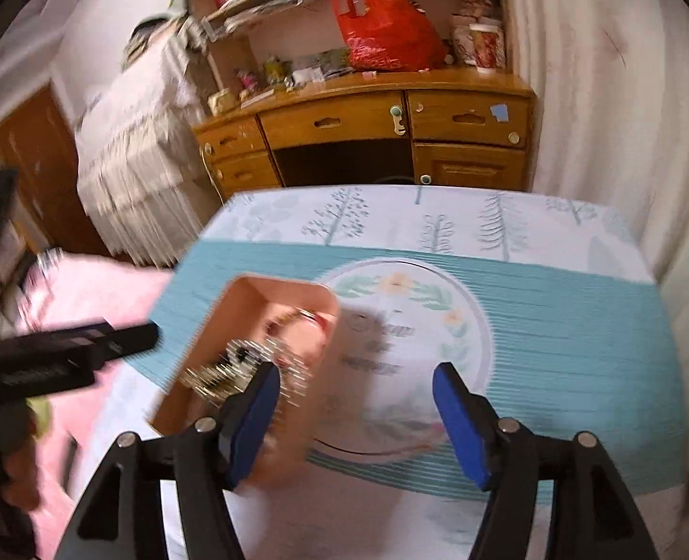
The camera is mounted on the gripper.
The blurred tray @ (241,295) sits 28.7 cm from the camera.
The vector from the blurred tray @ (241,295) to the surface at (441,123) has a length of 70.2 cm.
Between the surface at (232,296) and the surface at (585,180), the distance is 56.3 cm.
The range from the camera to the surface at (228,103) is 89.0 cm.
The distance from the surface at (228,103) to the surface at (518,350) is 115.8 cm.
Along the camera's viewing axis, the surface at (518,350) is 21.0 cm out.
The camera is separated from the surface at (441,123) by 68.3 cm.
